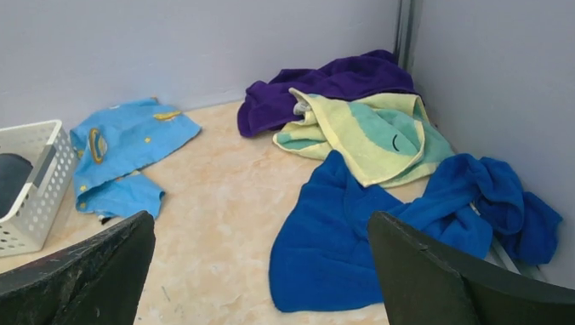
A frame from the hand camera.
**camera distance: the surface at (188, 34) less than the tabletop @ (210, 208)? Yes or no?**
no

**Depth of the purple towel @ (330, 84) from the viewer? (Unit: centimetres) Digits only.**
66

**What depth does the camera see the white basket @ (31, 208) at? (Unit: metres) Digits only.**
0.48

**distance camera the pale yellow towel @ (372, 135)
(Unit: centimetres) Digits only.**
54

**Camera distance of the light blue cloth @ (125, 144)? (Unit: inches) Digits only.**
24

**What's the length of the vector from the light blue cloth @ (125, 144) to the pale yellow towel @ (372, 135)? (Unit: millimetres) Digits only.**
408

